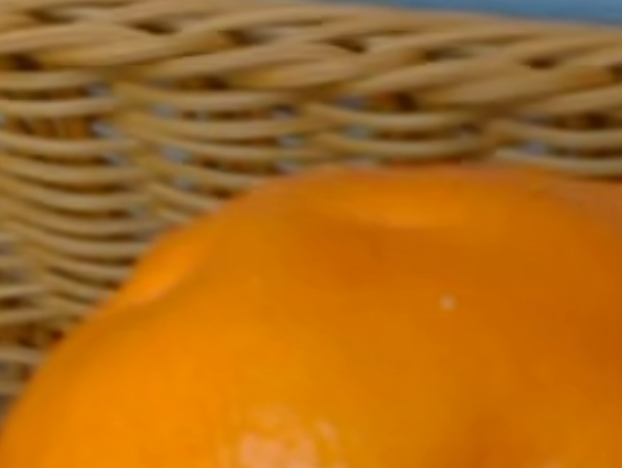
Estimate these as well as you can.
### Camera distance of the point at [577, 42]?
196mm

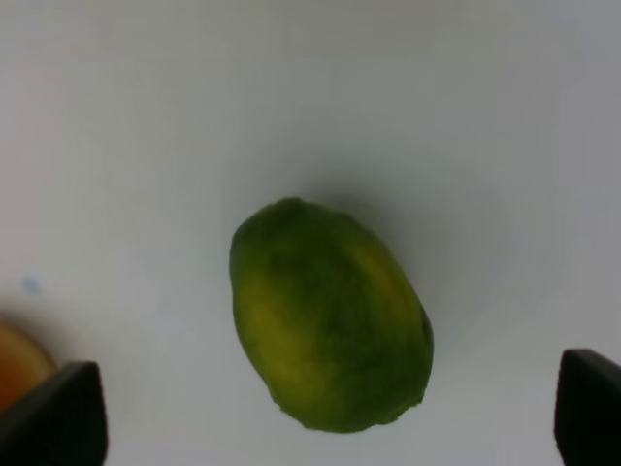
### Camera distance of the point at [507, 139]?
232mm

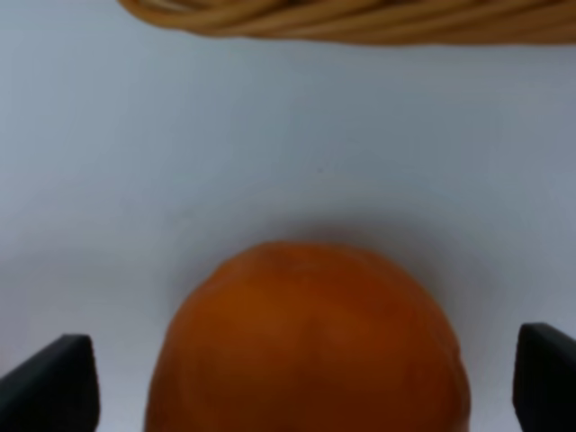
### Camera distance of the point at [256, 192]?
169mm

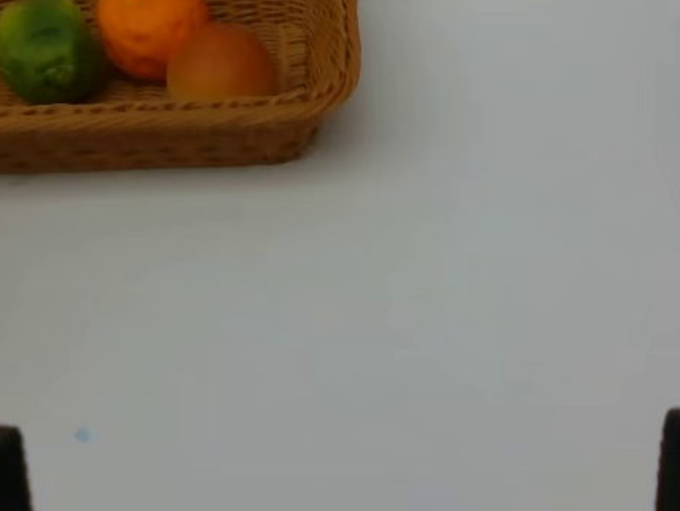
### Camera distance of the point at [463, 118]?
563mm

